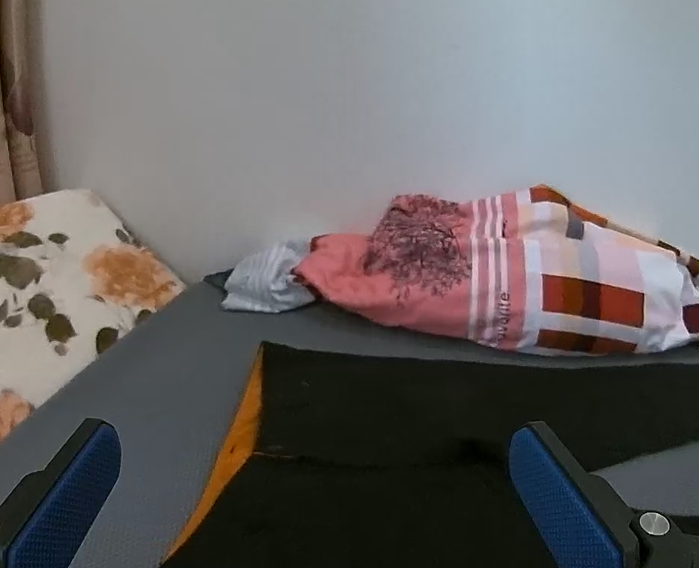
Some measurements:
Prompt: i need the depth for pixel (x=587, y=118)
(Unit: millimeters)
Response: 640mm

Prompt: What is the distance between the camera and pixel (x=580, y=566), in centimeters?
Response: 7.2cm

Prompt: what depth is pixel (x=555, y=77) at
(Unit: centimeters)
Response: 62.9cm

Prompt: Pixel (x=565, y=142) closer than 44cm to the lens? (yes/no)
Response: no

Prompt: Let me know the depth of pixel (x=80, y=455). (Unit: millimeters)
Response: 83mm

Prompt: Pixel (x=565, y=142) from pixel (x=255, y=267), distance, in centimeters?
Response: 54.8cm

